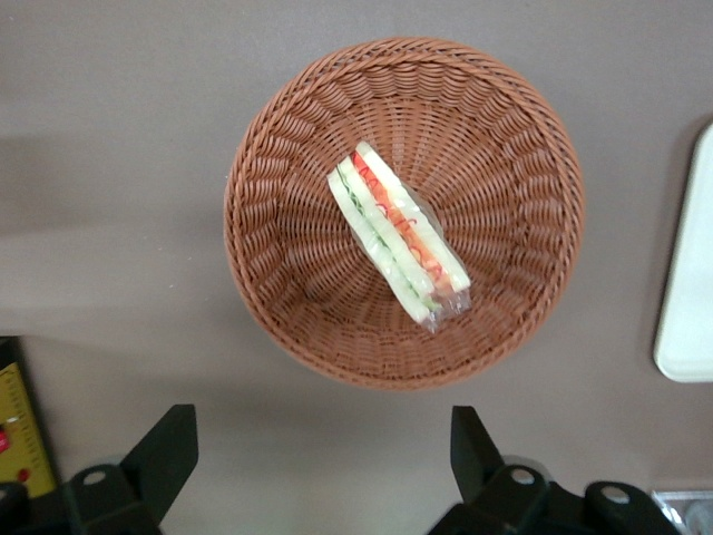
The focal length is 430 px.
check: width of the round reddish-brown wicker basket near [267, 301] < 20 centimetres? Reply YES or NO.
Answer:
NO.
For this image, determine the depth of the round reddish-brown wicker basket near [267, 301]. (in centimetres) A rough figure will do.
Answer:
Its depth is about 38 centimetres.
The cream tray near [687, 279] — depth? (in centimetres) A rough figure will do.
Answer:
It's about 42 centimetres away.
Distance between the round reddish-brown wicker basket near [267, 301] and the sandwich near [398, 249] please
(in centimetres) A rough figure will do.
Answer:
Roughly 14 centimetres in a straight line.
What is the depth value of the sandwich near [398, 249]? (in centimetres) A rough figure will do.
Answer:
31 centimetres, roughly.
